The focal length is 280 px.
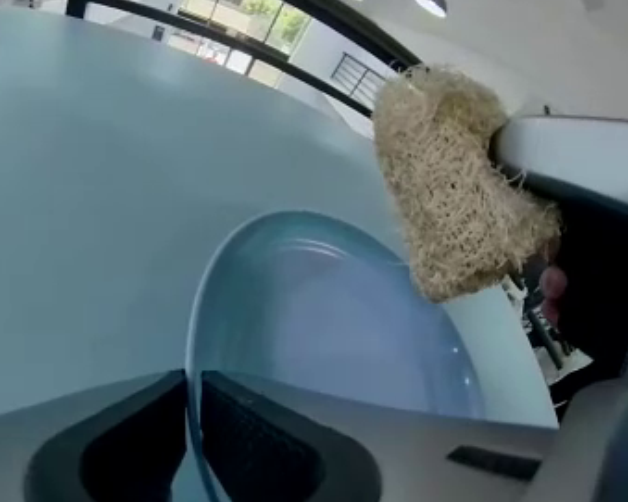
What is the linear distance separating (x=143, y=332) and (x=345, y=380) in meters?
0.13

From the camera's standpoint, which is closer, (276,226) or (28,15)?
(276,226)

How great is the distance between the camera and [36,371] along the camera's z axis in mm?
70

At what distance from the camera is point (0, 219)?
85mm

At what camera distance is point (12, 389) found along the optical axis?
6.0 cm

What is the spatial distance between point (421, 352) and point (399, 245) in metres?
0.17

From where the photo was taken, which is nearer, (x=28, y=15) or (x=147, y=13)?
(x=28, y=15)

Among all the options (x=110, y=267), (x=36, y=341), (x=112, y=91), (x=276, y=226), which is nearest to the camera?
(x=36, y=341)

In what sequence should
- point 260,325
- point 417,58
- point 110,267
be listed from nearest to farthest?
point 110,267
point 260,325
point 417,58

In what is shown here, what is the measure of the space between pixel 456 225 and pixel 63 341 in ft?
0.57

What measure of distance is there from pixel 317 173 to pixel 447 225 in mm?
273

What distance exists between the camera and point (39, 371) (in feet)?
0.23

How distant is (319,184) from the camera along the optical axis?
0.35 metres

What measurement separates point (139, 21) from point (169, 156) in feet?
23.20

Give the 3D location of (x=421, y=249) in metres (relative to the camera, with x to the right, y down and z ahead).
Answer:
(0.047, -0.001, 0.130)

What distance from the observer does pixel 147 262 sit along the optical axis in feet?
0.45

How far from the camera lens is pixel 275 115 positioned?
443 millimetres

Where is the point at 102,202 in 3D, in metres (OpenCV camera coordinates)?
(-0.129, -0.031, 0.138)

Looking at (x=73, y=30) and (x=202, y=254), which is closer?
(x=202, y=254)

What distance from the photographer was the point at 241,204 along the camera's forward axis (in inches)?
9.02

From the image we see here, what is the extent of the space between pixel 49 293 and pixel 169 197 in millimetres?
111

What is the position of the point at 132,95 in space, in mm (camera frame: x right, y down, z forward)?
(-188, -178, 236)

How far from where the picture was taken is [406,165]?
130 millimetres
